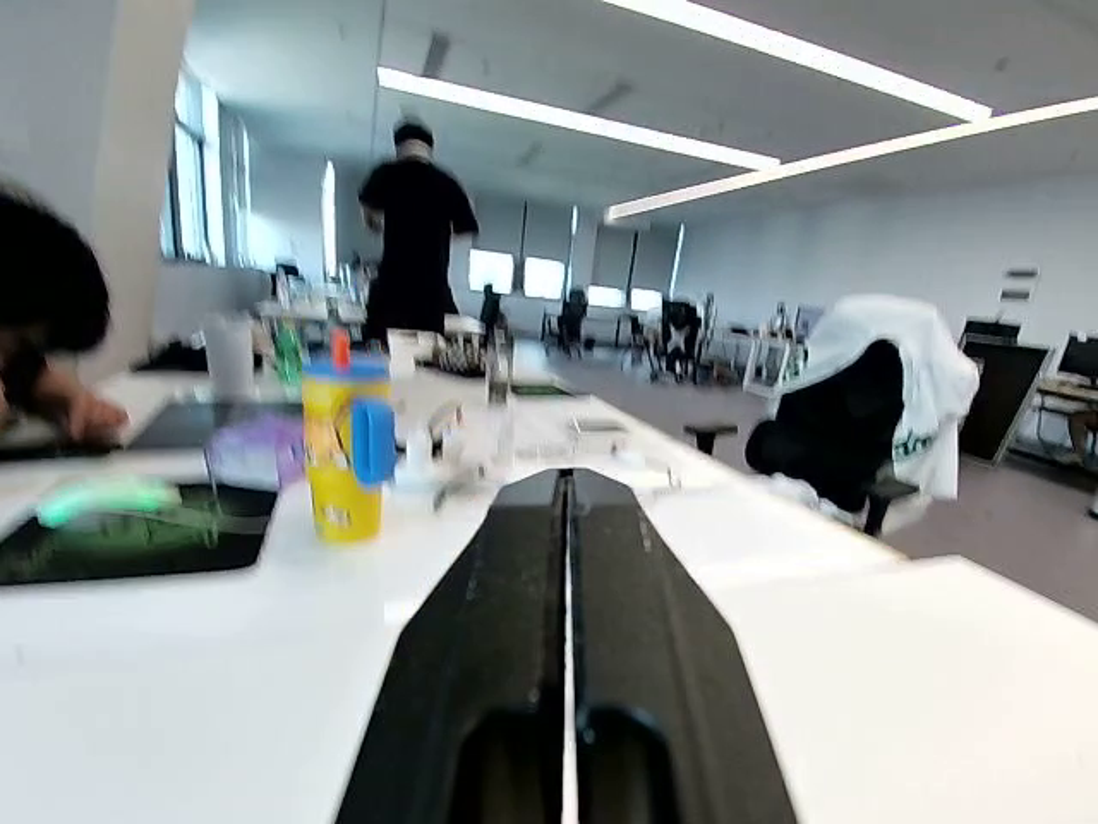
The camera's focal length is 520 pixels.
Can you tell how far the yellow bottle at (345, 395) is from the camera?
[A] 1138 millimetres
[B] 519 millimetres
[B]
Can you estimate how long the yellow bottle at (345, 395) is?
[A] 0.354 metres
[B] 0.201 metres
[B]
